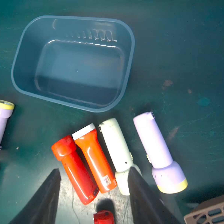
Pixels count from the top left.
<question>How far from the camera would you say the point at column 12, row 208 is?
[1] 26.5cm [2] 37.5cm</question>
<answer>[1] 26.5cm</answer>
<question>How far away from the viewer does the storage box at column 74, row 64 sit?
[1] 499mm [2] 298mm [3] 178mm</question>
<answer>[2] 298mm</answer>
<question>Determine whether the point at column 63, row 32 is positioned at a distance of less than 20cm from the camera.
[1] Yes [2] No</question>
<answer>[2] No</answer>
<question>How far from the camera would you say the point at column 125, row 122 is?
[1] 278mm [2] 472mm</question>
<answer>[1] 278mm</answer>
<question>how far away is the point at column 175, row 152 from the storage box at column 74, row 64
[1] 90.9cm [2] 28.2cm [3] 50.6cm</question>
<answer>[2] 28.2cm</answer>
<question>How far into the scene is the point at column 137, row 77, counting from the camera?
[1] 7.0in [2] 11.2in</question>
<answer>[2] 11.2in</answer>
